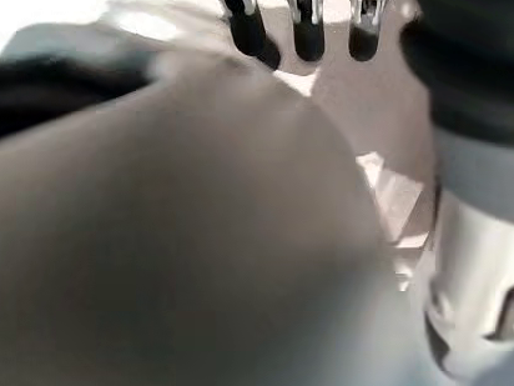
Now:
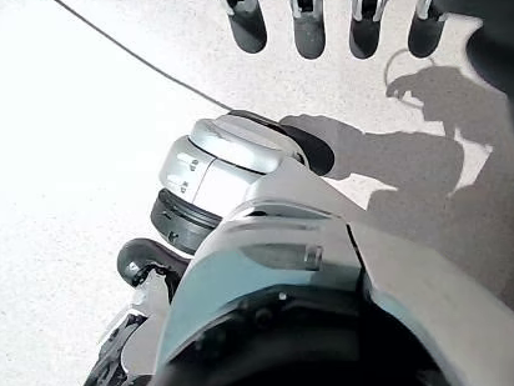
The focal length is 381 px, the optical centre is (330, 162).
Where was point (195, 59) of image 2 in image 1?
out of view
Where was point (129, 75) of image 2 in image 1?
out of view
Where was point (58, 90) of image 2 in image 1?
out of view
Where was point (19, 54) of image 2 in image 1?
out of view
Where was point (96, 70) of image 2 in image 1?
out of view
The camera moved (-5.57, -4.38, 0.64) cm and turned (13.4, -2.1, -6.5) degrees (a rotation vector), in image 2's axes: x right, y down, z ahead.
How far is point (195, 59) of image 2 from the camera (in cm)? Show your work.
Same point in image 1: out of view, so can't triangulate
Estimated depth ≈ 57.4 cm
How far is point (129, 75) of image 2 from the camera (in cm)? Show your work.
Same point in image 1: out of view, so can't triangulate
Estimated depth ≈ 56.8 cm
